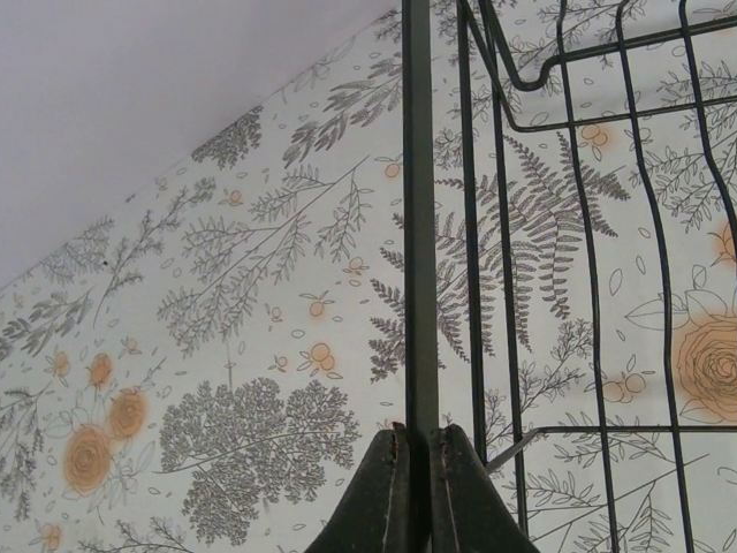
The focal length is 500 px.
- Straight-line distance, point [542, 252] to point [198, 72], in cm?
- Around 21.9 centimeters, point to point.
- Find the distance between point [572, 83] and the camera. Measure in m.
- It's 0.247 meters away.
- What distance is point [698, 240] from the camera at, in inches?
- That's 8.3 inches.
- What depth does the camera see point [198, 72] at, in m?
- Roughly 0.295 meters.
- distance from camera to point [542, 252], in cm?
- Close to 23.8 centimeters.
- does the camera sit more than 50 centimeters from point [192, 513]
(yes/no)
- No
